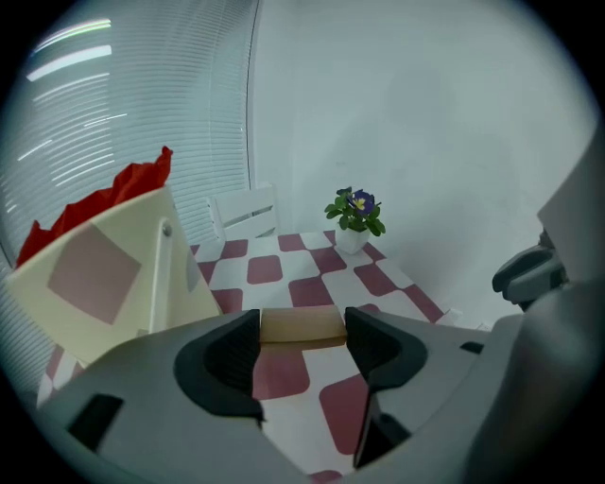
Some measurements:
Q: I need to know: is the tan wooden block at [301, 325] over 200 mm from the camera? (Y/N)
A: N
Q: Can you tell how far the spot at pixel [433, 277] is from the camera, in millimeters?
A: I'd say 535 mm.
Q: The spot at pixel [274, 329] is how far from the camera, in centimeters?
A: Roughly 8.9 cm.
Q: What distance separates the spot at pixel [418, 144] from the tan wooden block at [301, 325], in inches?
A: Around 27.4 in, point to point.
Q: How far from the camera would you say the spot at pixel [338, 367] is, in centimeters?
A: Around 13.5 cm.
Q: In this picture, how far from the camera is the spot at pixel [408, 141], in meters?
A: About 0.414 m.
